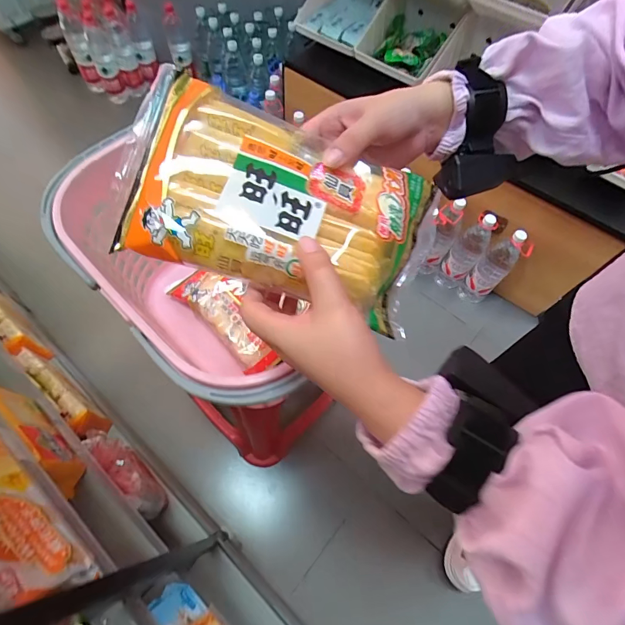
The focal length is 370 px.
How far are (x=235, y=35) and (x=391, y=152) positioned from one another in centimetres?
141.5

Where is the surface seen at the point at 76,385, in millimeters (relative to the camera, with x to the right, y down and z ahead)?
(-550, 170, 856)

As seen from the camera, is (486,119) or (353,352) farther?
(486,119)

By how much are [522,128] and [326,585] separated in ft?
3.206

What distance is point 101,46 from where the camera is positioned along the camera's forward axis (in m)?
1.349

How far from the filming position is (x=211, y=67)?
1485mm

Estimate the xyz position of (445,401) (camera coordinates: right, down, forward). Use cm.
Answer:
(7.5, 5.0, 20.8)

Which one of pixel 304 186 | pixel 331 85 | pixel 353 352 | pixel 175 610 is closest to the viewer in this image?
pixel 353 352

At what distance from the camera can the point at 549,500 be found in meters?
0.162

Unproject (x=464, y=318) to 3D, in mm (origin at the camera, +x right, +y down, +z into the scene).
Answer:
(545, 20, 1316)

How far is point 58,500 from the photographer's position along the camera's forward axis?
1.372ft

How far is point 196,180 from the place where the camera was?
25.6cm

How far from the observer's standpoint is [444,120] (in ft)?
1.003

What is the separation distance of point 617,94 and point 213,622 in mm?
741

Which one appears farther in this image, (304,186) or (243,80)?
(243,80)

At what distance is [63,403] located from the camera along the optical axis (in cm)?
77.3

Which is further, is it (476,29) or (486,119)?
(476,29)

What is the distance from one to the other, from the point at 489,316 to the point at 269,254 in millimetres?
1233

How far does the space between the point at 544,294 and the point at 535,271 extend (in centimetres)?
8.1

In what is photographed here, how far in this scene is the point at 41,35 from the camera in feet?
4.737

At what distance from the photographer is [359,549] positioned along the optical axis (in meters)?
0.931

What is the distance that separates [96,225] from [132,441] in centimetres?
58.0

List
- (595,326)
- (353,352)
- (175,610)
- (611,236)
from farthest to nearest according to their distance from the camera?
(611,236) → (175,610) → (595,326) → (353,352)
